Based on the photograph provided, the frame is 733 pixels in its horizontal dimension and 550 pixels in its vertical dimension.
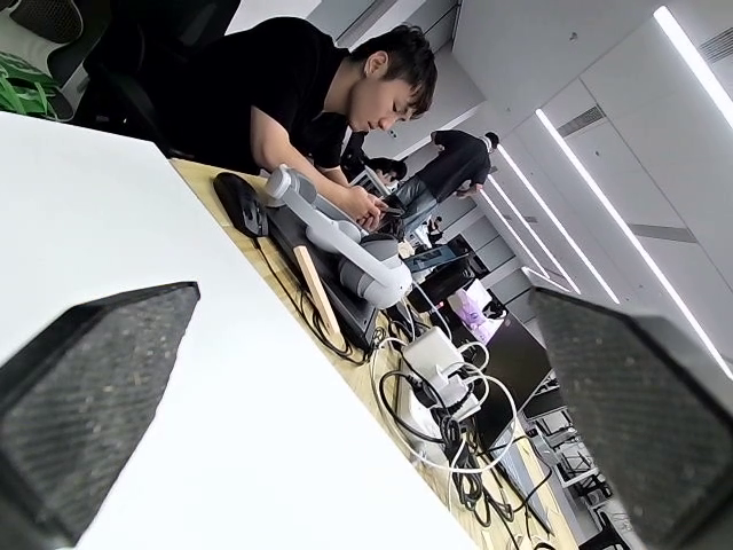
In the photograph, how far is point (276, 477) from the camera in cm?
25.1

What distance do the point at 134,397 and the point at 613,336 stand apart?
0.089 m

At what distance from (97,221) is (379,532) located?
0.346 metres

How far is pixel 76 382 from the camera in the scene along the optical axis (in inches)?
2.11

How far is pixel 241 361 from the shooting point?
298 millimetres

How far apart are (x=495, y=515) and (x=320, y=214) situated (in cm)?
56.1

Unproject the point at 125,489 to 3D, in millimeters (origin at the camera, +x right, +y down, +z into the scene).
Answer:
(-119, 102, 172)

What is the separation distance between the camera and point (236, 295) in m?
0.358

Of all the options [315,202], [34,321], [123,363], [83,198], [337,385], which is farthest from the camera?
[315,202]

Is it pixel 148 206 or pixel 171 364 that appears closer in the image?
pixel 171 364

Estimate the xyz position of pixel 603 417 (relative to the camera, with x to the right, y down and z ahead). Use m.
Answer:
(0.043, 0.024, 0.062)

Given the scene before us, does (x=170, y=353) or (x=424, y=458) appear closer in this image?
(x=170, y=353)

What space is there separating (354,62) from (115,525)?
98.5cm

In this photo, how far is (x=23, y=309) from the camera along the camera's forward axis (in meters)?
0.185

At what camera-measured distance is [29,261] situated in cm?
20.4

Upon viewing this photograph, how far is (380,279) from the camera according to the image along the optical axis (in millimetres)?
538

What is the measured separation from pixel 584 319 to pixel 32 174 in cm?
34.4

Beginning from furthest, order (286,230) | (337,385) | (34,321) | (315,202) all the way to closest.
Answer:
(315,202)
(286,230)
(337,385)
(34,321)

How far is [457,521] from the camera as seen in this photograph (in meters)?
0.437

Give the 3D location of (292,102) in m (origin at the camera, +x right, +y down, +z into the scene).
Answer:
(-0.171, -0.432, 0.825)

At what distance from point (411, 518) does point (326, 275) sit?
33.3cm

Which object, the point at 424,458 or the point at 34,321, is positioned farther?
the point at 424,458

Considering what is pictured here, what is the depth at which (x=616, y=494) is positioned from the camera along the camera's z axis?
0.193 feet
